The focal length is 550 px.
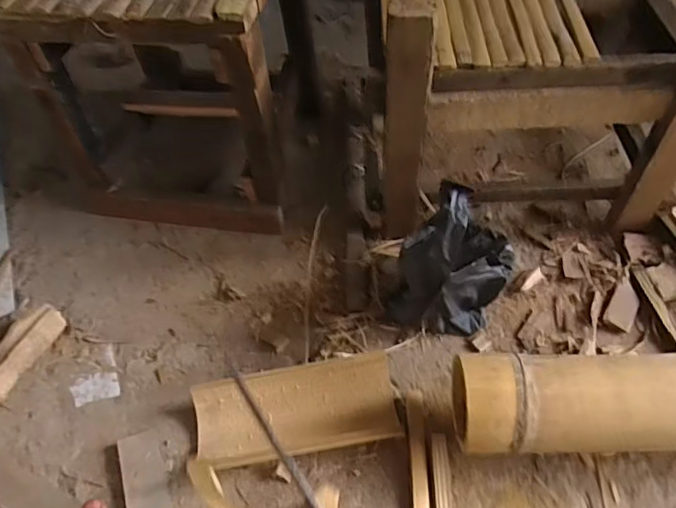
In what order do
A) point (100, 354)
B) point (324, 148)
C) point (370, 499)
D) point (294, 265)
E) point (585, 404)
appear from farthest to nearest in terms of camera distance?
point (324, 148) → point (294, 265) → point (100, 354) → point (370, 499) → point (585, 404)

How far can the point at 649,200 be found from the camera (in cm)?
87.2

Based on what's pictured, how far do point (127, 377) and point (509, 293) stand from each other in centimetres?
61.5

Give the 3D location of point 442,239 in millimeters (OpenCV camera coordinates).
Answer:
(129, -18, 677)

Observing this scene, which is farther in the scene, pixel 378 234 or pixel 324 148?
pixel 324 148

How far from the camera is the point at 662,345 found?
81.1 cm

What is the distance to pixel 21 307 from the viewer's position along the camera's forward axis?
3.084 feet

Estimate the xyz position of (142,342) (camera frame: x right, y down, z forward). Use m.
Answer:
(-0.311, 0.141, 0.877)

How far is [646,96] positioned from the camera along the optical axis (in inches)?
29.95

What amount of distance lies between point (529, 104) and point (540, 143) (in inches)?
14.54

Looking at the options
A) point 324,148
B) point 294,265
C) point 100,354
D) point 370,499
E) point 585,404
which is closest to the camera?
point 585,404

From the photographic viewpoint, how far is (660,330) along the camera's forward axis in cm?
82.0

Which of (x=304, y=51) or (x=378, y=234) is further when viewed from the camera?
(x=304, y=51)

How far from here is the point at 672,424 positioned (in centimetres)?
63.0

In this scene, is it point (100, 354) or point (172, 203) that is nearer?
point (100, 354)

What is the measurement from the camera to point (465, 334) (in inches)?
33.39

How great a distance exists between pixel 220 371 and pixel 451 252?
39.8 cm

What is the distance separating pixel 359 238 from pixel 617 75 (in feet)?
1.500

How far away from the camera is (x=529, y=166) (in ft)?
3.519

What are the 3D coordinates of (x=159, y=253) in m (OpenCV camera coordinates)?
(-0.328, -0.001, 1.008)

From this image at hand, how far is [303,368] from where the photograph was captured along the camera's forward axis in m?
0.791

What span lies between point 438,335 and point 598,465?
0.894 feet

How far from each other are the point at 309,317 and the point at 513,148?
0.556m
